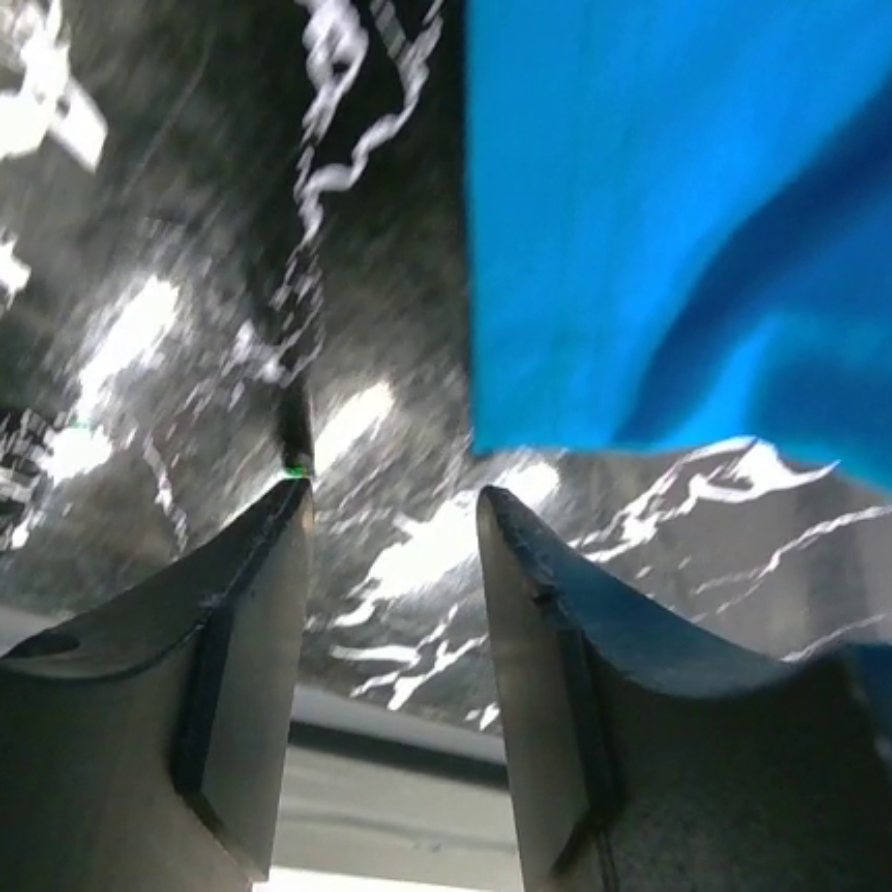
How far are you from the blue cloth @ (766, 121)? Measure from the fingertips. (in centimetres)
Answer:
Around 8.7 centimeters to the blue cloth @ (766, 121).
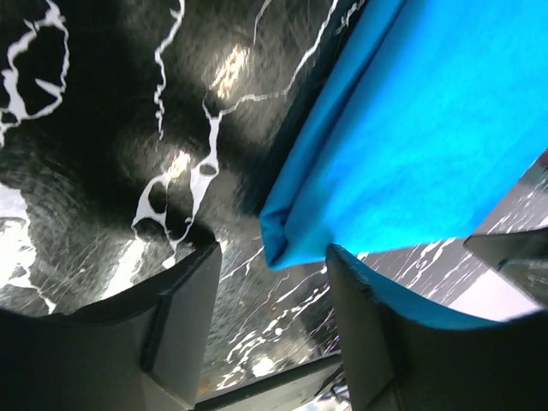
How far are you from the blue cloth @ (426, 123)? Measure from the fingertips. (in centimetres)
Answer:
Around 8.8 centimeters to the blue cloth @ (426, 123).
